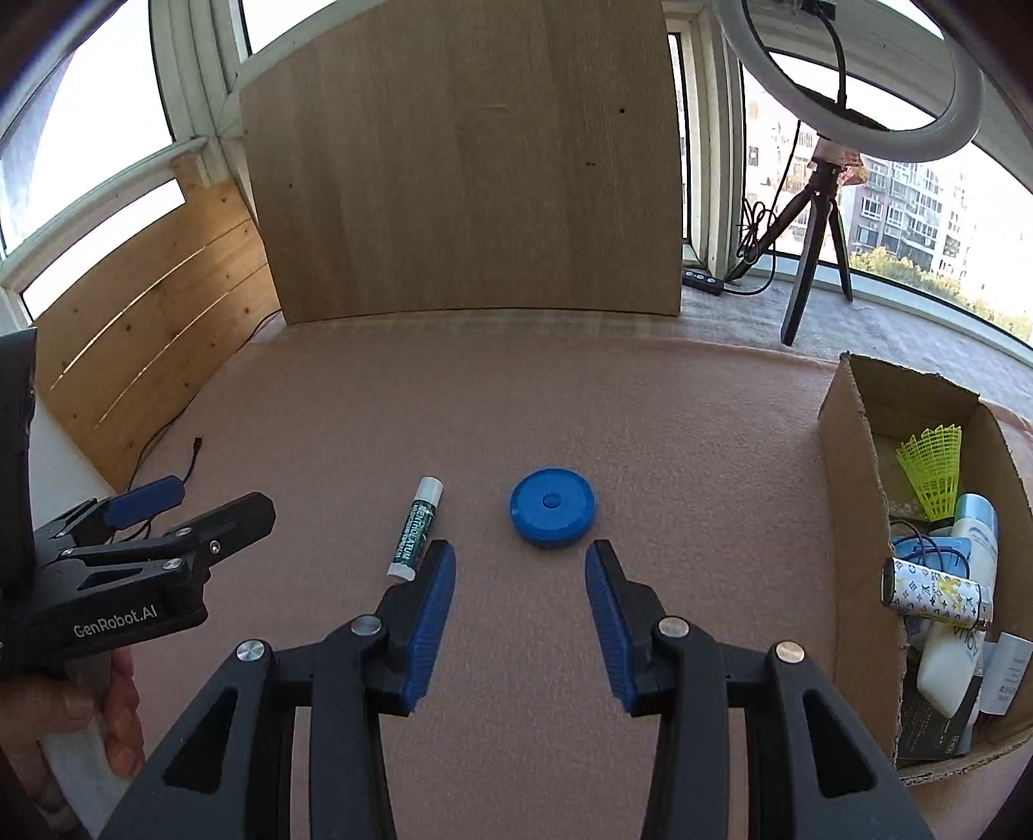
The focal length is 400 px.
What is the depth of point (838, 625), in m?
0.15
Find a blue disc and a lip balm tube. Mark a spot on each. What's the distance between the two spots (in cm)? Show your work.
Blue disc: at (554, 503), depth ≈ 22.6 cm
Lip balm tube: at (403, 567), depth ≈ 21.2 cm
Difference across the image ≈ 9.2 cm
Depth difference = 22.6 − 21.2 = 1.4 cm
Total distance = √(difference across the image² + depth difference²) = √(9.2² + 1.4²) = 9.3 cm
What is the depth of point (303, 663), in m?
0.07
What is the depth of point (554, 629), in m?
0.19
